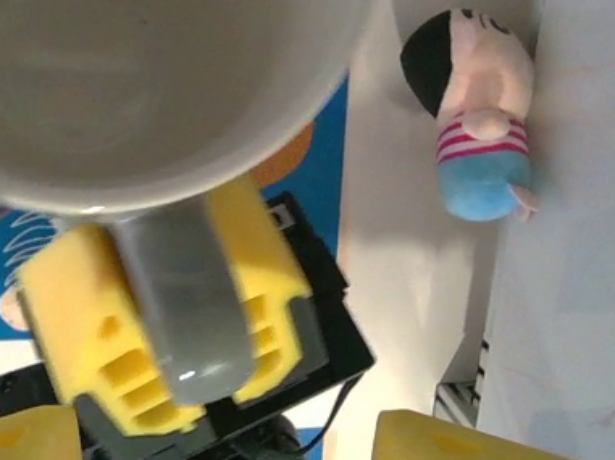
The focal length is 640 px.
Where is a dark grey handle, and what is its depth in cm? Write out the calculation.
Location: (176, 267)
Endpoints: (142, 317), (234, 286)
Span in the image = √((234 − 142)² + (317 − 286)²) = 97 px
Physical span ≈ 1.5 cm
Depth = focal length × physical span ÷ span in the image = 640 × 1.5 ÷ 97 = 9.9 cm
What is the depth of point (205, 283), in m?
0.10
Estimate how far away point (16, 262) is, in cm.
59.9
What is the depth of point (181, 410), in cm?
15.7
